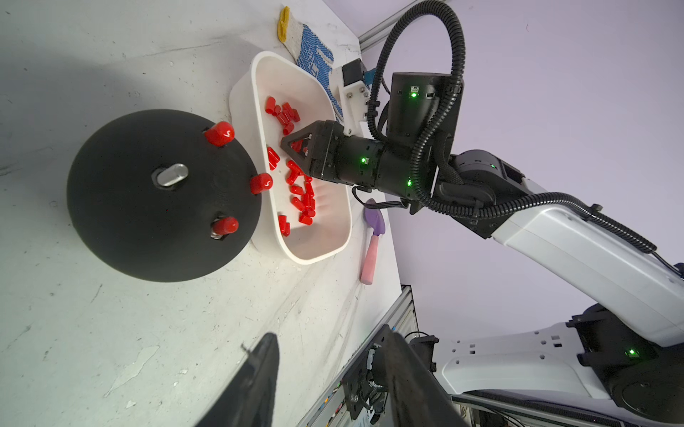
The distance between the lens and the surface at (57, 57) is 7.3 in.
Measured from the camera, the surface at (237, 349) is 10.6 in away.
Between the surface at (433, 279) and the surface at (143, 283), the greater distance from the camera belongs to the surface at (433, 279).
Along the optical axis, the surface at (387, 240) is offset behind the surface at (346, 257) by 7.3 in.
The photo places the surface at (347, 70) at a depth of 12.0 in.
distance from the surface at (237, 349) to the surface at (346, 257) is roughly 10.1 in
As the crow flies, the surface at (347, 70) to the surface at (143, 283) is 12.0 in.
